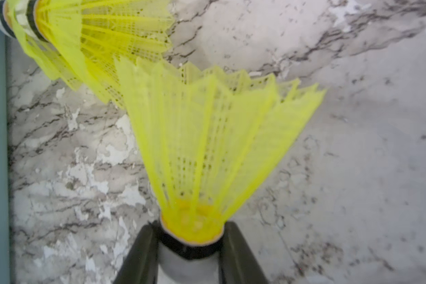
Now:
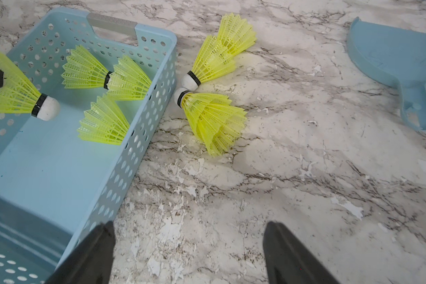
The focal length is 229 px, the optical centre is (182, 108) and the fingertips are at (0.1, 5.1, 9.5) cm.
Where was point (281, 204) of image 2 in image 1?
[326, 111]
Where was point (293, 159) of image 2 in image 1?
out of view
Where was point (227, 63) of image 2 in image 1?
out of view
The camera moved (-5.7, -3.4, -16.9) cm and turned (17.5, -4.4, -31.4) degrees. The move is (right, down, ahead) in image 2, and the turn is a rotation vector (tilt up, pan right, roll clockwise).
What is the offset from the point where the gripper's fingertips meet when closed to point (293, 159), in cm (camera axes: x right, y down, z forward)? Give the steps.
Same point in image 1: out of view, so can't triangulate
Depth by eye ≈ 28.7 cm
Right of the camera ≈ 13.9 cm
Down from the camera ≈ 6.0 cm
Offset = (right, down, depth) - fingertips = (13.9, 6.0, 28.7) - (0.1, 5.1, 9.5) = (13.8, 0.9, 19.2) cm
Between the fingers? no
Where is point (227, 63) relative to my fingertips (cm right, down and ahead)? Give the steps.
Same point in image 1: out of view, so can't triangulate
Depth by eye ≈ 32.3 cm
Right of the camera ≈ 6.3 cm
Down from the camera ≈ -5.8 cm
Offset = (right, down, depth) - fingertips = (6.3, -5.8, 32.3) - (0.1, 5.1, 9.5) = (6.2, -10.9, 22.8) cm
Between the fingers? no
